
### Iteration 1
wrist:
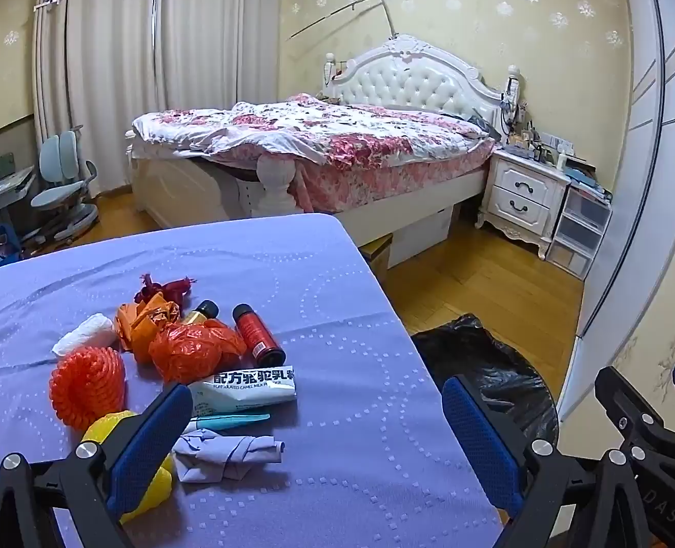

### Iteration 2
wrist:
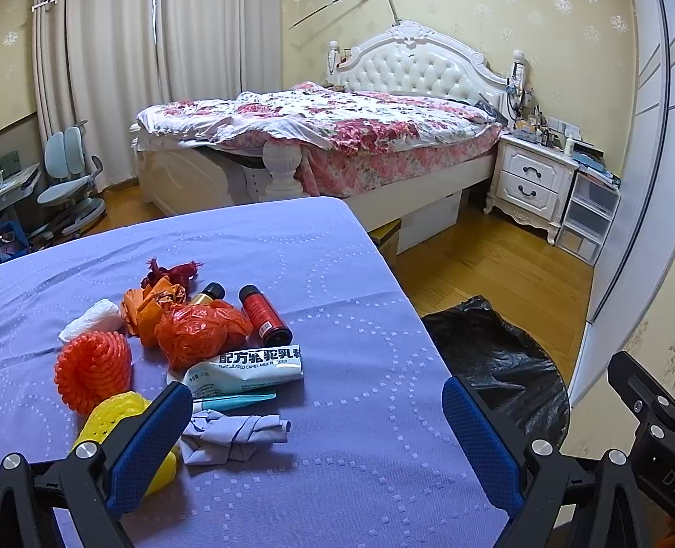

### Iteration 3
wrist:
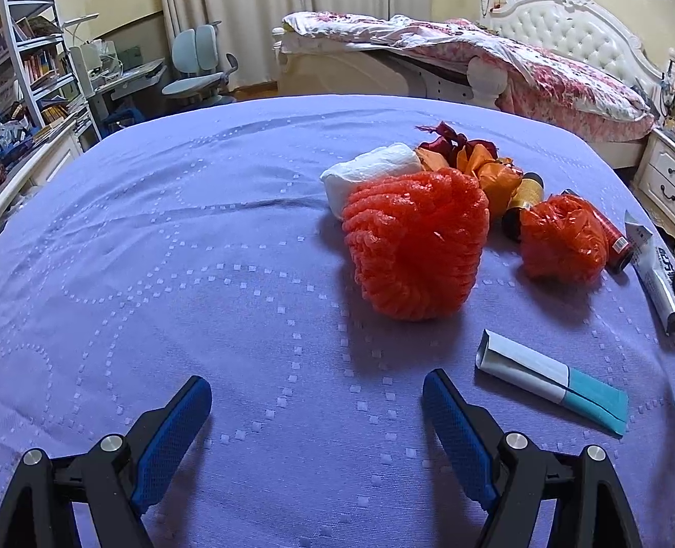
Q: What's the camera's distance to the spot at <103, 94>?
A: about 127.1 cm
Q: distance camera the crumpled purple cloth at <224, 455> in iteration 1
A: about 15.1 cm
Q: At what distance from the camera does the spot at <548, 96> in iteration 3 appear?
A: about 56.7 cm
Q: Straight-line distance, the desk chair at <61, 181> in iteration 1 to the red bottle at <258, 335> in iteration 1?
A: about 260.0 cm
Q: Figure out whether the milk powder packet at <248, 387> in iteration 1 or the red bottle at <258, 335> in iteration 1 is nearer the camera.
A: the milk powder packet
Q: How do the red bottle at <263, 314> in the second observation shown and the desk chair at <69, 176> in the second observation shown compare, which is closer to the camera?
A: the red bottle
